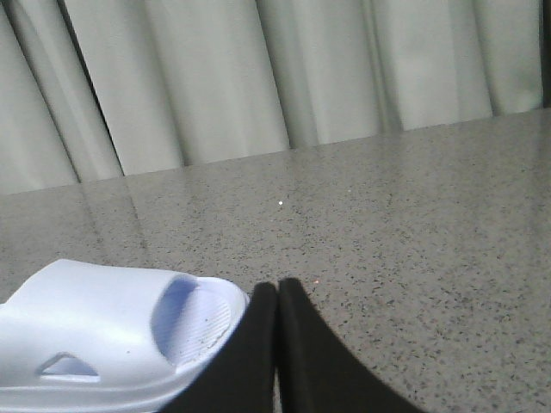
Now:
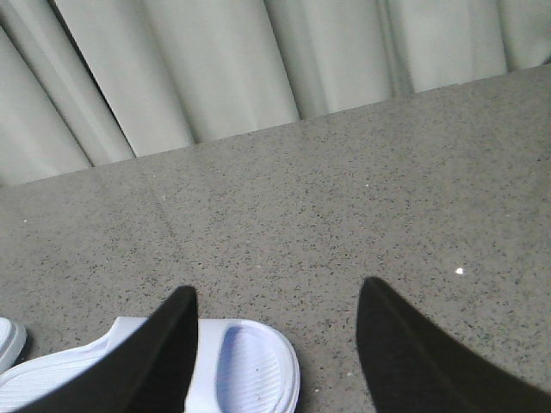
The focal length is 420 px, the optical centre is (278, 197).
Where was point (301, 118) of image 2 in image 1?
[292, 147]
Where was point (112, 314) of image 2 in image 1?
hidden
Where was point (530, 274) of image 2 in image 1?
[514, 250]
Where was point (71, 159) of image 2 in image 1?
[59, 173]
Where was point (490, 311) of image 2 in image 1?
[469, 280]
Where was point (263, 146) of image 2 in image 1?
[251, 167]
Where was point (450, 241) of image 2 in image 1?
[430, 228]
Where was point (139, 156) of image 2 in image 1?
[127, 174]
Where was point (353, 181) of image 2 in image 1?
[336, 188]
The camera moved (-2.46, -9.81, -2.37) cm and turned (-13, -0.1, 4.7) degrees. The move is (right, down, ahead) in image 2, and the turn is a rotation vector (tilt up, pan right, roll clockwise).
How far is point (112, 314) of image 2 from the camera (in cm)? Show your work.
In image 1: hidden, so can't triangulate
Estimated depth ≈ 38.8 cm
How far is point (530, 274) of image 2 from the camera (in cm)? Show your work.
In image 1: (514, 250)
Lens distortion: small
Without the rotation = (514, 250) rotated by (13, 0.1, -4.7) degrees = (515, 135)
Parallax in y = 135 - 274 = -139 px
Pixels from centre = 135 - 197 = -62 px
Depth = (focal length * move down - pixels from centre * move ahead) / parallax = (420 * (-9.81) - (-62) * (-2.37)) / (-139) = (-4120.2 - 146.94) / (-139) = -4267.14 / (-139) = 30.7 cm
